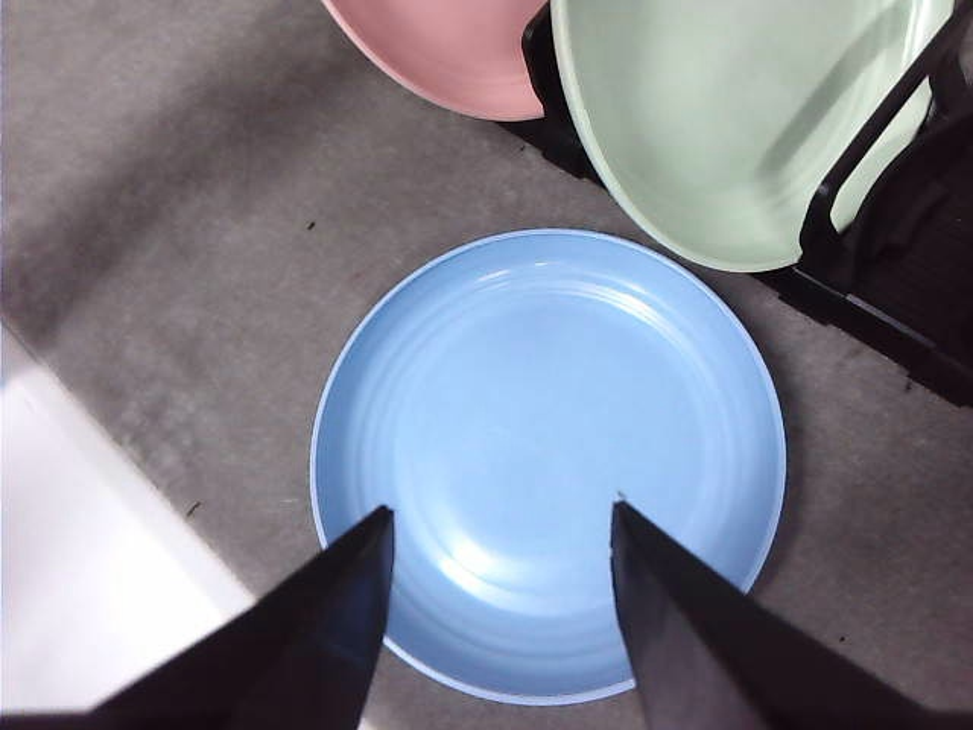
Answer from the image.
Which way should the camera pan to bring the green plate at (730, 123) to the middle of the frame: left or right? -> Right.
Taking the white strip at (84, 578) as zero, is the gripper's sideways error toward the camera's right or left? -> Right.
